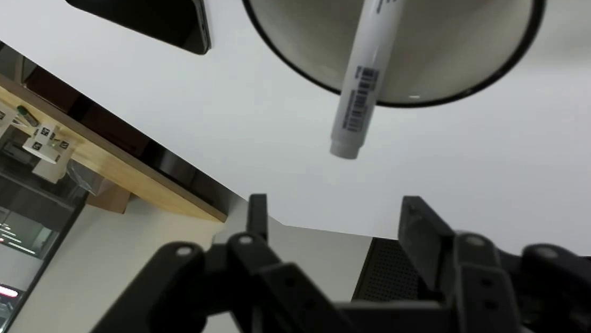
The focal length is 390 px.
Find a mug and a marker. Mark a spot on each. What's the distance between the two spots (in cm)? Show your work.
Mug: pixel (472, 16), depth ≈ 12.9 cm
Marker: pixel (377, 4), depth ≈ 14.7 cm
Difference across the image ≈ 2.8 cm
Depth difference = 14.7 - 12.9 = 1.8 cm
Distance = sqrt(difference across the image^2 + depth difference^2) = sqrt(2.8^2 + 1.8^2) = 3.3 cm
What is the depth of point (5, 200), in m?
3.774
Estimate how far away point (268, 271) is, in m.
0.099
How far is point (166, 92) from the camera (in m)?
0.475
